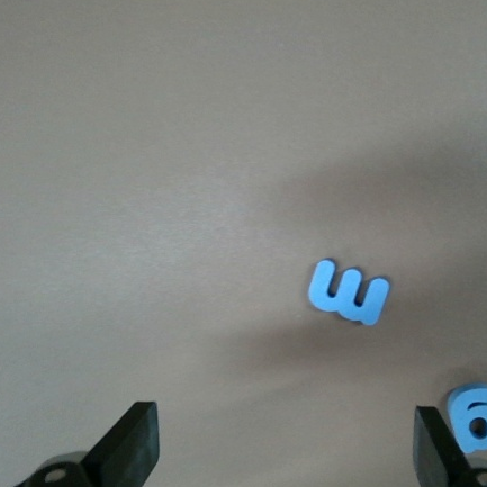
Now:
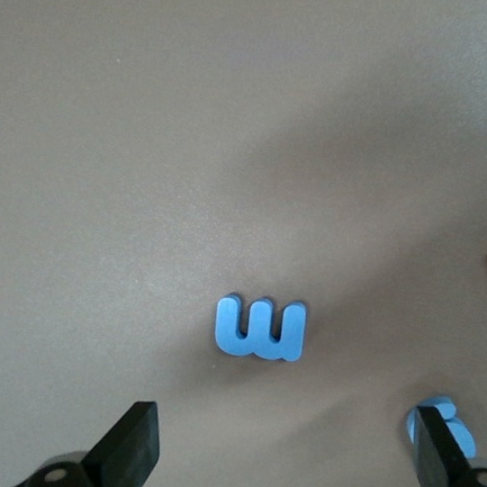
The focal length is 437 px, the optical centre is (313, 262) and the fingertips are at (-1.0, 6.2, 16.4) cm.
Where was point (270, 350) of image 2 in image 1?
[352, 312]
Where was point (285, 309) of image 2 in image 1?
[372, 281]
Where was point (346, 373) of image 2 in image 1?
[408, 346]
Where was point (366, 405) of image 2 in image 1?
[417, 376]
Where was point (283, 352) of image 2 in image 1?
[362, 316]
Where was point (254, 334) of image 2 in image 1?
[342, 296]
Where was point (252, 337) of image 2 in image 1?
[339, 298]
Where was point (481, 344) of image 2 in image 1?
out of view
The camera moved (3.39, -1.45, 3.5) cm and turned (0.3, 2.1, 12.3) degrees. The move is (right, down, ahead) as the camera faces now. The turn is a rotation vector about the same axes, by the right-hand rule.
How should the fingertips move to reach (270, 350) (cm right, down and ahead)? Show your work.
Match in image 1: (352, 312)
Lens distortion: small
With the camera's turn undone = (352, 312) rotated by (-0.3, -2.1, -12.3) degrees = (346, 306)
Disparity in x = 346 - 270 = 76 px
Pixels from centre = 346 - 313 = 33 px
Depth = (focal length * move right - pixels from centre * move ahead) / disparity = (437 * 3.39 - 33 * 3.5) / 76 = (1481.43 - 115.5) / 76 = 1365.93 / 76 = 18.0 cm
Right of the camera = (x - centre x) * depth / focal length = (270 - 313) * 18.0 / 437 = -1.8 cm
Down from the camera = (y - centre y) * depth / focal length = (350 - 262) * 18.0 / 437 = 3.6 cm
Offset = (right, down, depth) - fingertips = (-1.8, 3.6, 18.0) - (-1.0, 6.2, 16.4) = (-0.8, -2.6, 1.6) cm
Between the fingers? no
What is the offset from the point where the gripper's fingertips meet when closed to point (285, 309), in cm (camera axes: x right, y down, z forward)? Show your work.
Match in image 1: (372, 281)
Lens distortion: small
With the camera's turn undone = (372, 281) rotated by (-0.3, -2.1, -12.3) degrees = (359, 272)
Disparity in x = 359 - 285 = 74 px
Pixels from centre = 359 - 313 = 46 px
Depth = (focal length * move right - pixels from centre * move ahead) / disparity = (437 * 3.39 - 46 * 3.5) / 74 = (1481.43 - 161) / 74 = 1320.43 / 74 = 17.8 cm
Right of the camera = (x - centre x) * depth / focal length = (285 - 313) * 17.8 / 437 = -1.1 cm
Down from the camera = (y - centre y) * depth / focal length = (309 - 262) * 17.8 / 437 = 1.9 cm
Offset = (right, down, depth) - fingertips = (-1.1, 1.9, 17.8) - (-1.0, 6.2, 16.4) = (-0.1, -4.3, 1.4) cm
Between the fingers? no
